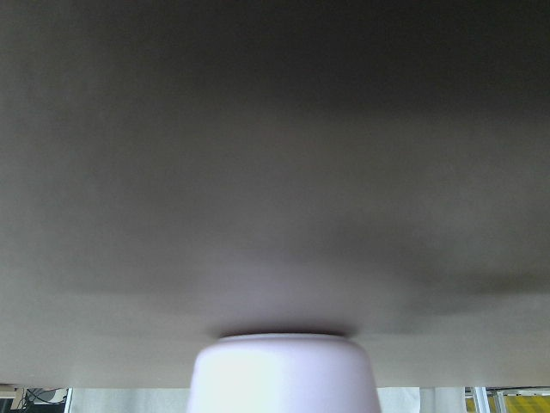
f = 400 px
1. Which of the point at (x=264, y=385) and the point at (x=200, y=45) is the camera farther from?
the point at (x=264, y=385)
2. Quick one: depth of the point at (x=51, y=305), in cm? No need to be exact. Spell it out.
nine centimetres
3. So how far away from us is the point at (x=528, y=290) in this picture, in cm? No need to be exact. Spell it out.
eight centimetres
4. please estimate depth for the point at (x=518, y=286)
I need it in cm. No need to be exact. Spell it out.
seven centimetres
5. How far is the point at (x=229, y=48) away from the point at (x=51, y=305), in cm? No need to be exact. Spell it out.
eight centimetres
